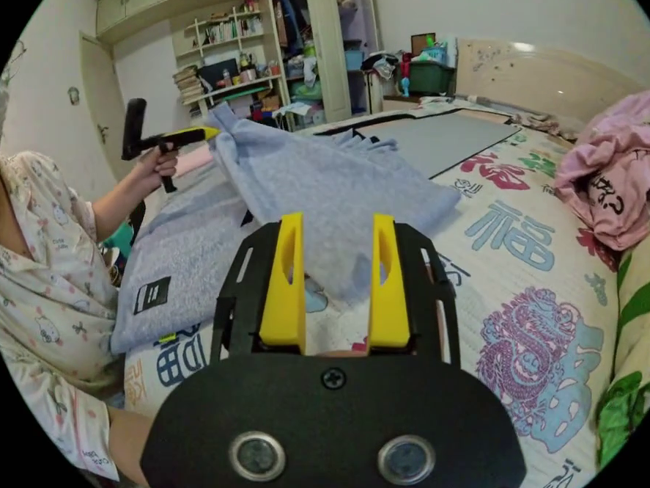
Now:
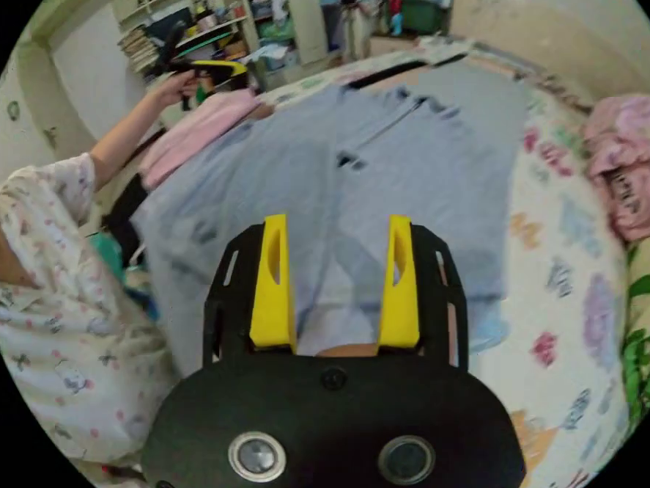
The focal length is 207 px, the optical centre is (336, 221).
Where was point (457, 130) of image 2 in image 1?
[385, 152]
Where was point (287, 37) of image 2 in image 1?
[316, 98]
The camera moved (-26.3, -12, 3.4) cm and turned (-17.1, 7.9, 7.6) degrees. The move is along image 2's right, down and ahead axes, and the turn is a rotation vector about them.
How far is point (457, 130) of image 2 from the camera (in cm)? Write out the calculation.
Match in image 1: (385, 152)
Lens distortion: too large to triangulate
Depth: about 41.8 cm
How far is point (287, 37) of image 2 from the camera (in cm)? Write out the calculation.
Match in image 1: (316, 98)
Lens distortion: too large to triangulate
Depth: about 176.2 cm
